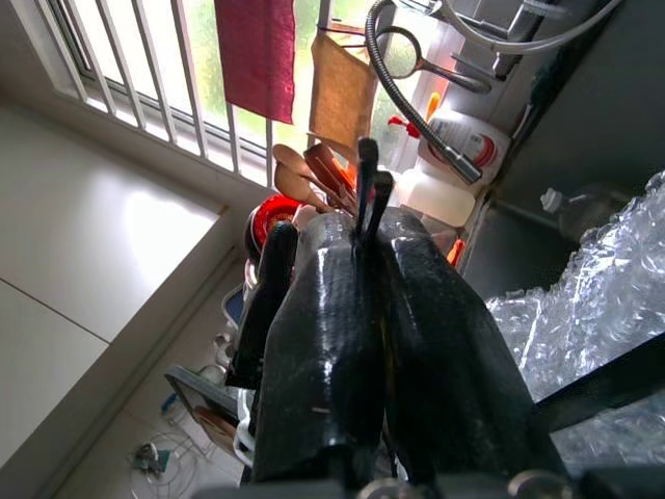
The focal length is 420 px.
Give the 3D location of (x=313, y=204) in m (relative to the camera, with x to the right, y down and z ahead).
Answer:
(-0.032, -0.077, 0.856)

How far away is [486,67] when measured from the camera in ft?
1.828

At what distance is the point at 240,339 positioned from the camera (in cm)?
24.3

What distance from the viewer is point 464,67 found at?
1.954ft

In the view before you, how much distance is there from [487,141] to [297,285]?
63.4 centimetres

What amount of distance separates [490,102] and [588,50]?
0.173 metres

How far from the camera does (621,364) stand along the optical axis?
0.080m

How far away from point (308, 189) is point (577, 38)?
0.519 m

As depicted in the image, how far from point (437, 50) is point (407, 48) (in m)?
0.047

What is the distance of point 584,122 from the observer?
0.516 metres

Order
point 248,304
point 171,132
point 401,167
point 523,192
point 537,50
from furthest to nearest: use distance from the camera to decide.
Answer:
point 171,132 > point 401,167 > point 523,192 > point 537,50 > point 248,304

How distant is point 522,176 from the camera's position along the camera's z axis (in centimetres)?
61.3

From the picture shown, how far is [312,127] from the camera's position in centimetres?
82.4

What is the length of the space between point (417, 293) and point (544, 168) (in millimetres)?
609

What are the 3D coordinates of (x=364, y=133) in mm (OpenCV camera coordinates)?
(65, -199, 769)

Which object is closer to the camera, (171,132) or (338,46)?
(338,46)

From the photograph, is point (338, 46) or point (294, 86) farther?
point (294, 86)

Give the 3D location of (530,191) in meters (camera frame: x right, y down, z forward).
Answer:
(0.302, -0.075, 0.623)

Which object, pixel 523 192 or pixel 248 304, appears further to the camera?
pixel 523 192

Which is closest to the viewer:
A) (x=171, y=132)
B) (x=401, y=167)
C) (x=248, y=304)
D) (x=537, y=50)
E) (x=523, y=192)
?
(x=248, y=304)

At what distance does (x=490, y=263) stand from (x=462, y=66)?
285 mm

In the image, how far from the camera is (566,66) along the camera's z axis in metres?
0.490

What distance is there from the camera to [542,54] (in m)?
0.514
